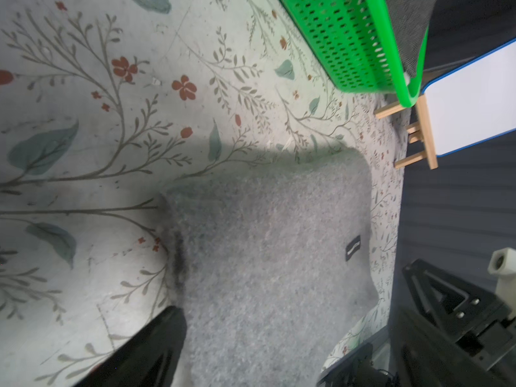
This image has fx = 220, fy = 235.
Q: The basket seen at x=346, y=28 is the target. How far do I shift sideways and vertically to align?
[A] 6.0 cm to the right, 12.6 cm down [B] 6.0 cm to the left, 12.6 cm up [C] 6.0 cm to the right, 12.6 cm up [D] 6.0 cm to the left, 12.6 cm down
A: [C] 6.0 cm to the right, 12.6 cm up
Q: how far left-right is the black label seen at x=352, y=247 relative to the hand
[A] 9.2 cm to the right [B] 9.2 cm to the left
A: [A] 9.2 cm to the right
Q: Tell me whether the jaws would still fall short of the basket seen at x=346, y=28 once pushed 30 cm along their axis.
[A] Yes [B] No
A: [B] No
Q: If the end effector travels 20 cm straight along where it's pointed, does it stop short of the black label seen at x=352, y=247?
[A] Yes [B] No
A: [B] No
